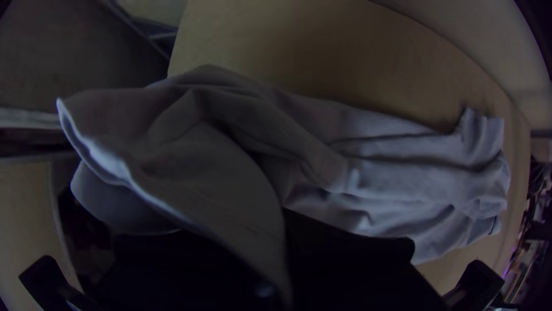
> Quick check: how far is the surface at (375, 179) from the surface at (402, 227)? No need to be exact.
7 centimeters
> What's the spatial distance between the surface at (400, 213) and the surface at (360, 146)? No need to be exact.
9 centimeters
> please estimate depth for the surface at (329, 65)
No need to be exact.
19 centimeters
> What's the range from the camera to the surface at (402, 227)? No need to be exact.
17 centimeters
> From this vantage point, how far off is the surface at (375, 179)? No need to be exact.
16 centimeters
